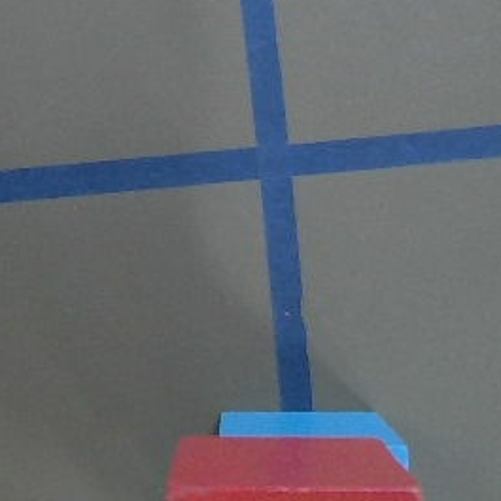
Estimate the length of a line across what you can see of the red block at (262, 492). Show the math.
Physical span ≈ 4.9 cm
Opposite edges: (166, 494), (419, 490)
Span in pixels = √((419 - 166)² + (494 - 490)²) = 253 px
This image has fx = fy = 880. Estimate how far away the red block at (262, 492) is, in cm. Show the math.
Distance = focal length · physical span / span in pixels = 880 · 4.9 / 253 = 17.0 cm
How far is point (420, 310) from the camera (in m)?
0.27
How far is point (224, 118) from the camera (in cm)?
26.8
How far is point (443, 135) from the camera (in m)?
0.27
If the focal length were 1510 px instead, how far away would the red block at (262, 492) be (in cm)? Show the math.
Distance = focal length · physical span / span in pixels = 1510 · 4.9 / 253 = 29.2 cm
